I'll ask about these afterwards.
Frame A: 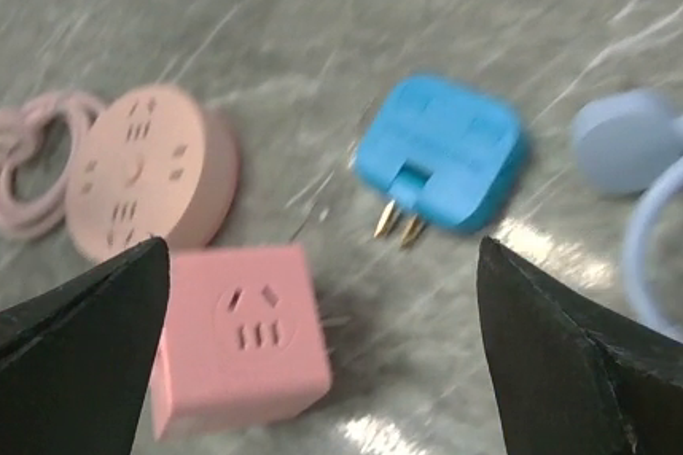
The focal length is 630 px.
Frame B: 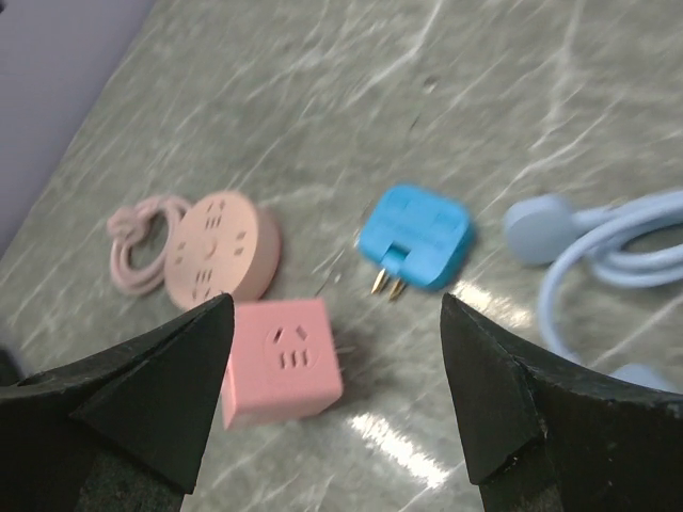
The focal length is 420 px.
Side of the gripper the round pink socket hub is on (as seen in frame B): left
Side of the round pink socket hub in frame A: left.
